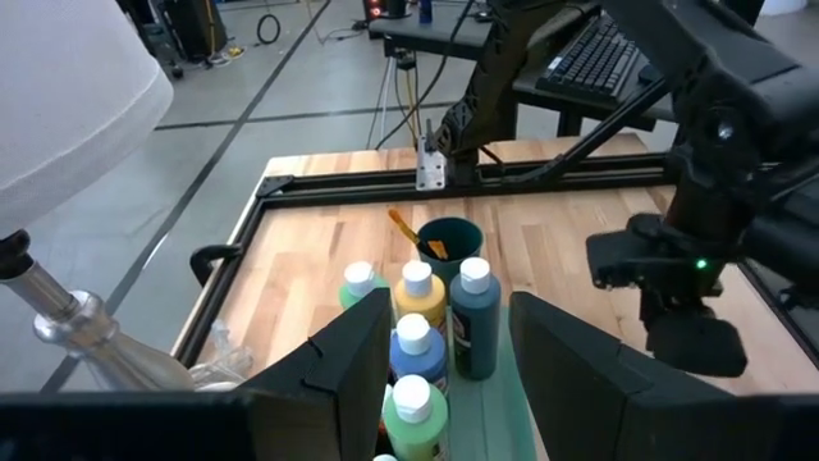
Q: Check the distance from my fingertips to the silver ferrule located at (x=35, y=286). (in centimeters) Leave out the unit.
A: 28.5
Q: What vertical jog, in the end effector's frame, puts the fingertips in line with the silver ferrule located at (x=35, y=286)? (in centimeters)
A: 6.2 down
